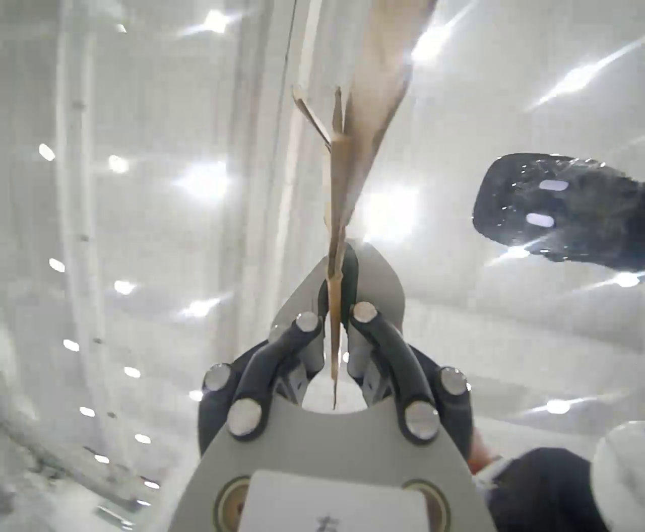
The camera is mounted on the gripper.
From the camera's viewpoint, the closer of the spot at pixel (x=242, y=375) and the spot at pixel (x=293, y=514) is the spot at pixel (x=293, y=514).
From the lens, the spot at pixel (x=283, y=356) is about 0.074 m away.
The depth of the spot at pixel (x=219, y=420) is 0.060 m.
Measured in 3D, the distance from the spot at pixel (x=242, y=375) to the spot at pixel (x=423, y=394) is 0.051 m.
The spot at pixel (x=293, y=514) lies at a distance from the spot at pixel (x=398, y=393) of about 0.035 m.
